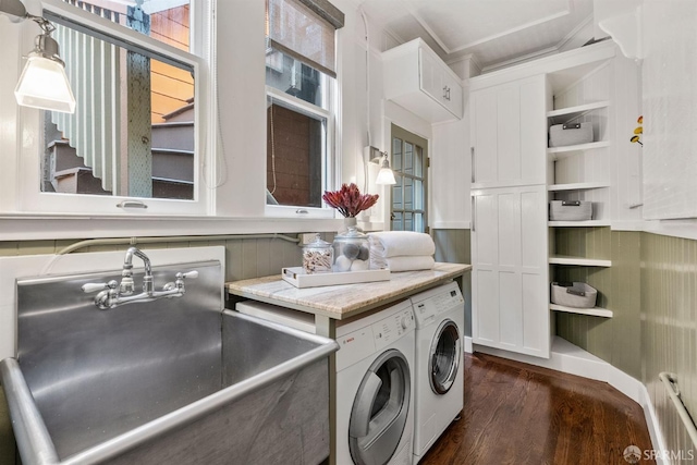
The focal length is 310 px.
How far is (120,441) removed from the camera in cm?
58

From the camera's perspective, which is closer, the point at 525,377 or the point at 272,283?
the point at 272,283

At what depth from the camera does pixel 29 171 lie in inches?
41.3

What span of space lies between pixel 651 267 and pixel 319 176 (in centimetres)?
210

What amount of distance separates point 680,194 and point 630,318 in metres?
1.97

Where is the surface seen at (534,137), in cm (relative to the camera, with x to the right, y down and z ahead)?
(155, -79, 263)

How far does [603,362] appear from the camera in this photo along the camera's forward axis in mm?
2441

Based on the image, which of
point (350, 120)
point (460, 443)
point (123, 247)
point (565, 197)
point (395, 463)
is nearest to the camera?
point (123, 247)

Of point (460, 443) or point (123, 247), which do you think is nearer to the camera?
point (123, 247)

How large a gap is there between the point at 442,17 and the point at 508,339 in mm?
2739

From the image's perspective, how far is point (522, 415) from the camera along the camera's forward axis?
6.54ft

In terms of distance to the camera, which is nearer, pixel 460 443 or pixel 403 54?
pixel 460 443

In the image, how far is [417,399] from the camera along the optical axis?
1549mm

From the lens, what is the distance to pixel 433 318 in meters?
1.65

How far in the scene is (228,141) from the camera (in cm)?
155

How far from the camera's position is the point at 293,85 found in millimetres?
2029

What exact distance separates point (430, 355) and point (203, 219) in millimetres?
1287

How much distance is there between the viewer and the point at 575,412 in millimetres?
2027

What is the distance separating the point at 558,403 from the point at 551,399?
2.1 inches

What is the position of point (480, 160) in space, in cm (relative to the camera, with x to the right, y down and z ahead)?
(122, -66, 291)

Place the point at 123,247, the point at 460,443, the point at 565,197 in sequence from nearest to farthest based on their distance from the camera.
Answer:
the point at 123,247 < the point at 460,443 < the point at 565,197

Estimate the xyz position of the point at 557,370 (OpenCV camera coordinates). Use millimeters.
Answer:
(1707, 1132, 2576)

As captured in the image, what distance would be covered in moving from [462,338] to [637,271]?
148 cm
